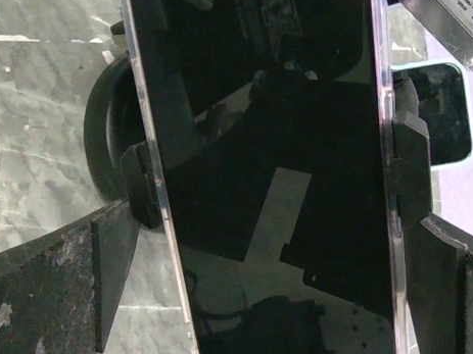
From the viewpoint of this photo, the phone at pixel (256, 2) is 11 cm away.
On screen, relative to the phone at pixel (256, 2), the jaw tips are lower.
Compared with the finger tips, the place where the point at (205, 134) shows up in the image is higher.
